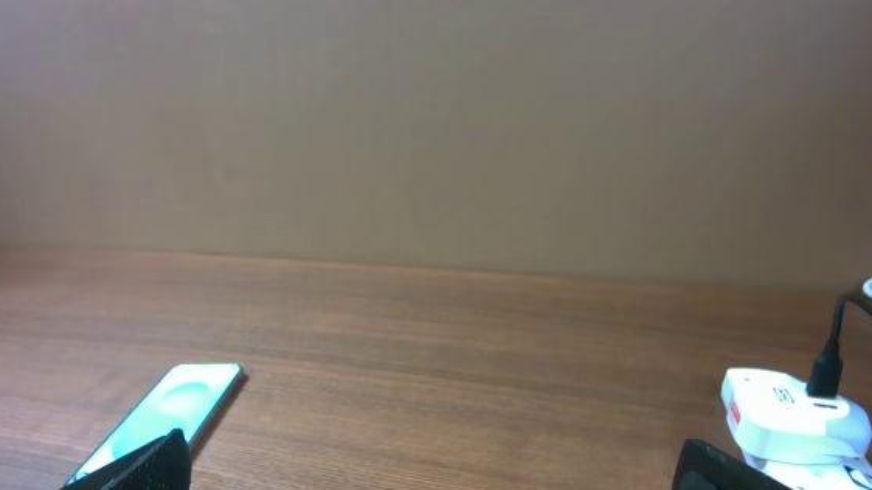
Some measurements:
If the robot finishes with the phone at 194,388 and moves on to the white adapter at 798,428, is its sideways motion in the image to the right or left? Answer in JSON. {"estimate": "right"}
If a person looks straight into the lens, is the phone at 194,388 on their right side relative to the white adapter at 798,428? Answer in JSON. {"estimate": "yes"}
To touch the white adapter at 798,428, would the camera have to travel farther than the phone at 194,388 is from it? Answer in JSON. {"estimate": "no"}
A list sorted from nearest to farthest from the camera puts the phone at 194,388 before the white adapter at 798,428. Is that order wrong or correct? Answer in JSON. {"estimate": "wrong"}
